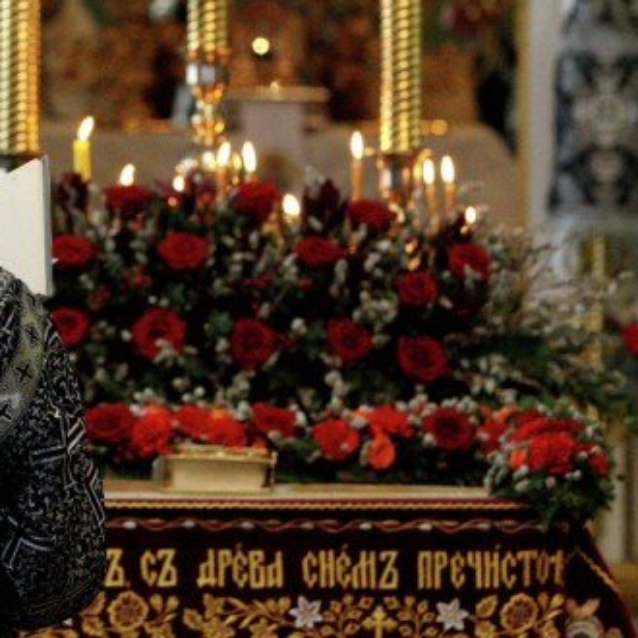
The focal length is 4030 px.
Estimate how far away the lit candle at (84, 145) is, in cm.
859.8
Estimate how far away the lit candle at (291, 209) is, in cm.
802.2
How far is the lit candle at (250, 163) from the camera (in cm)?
848.5
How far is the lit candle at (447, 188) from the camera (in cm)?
845.9
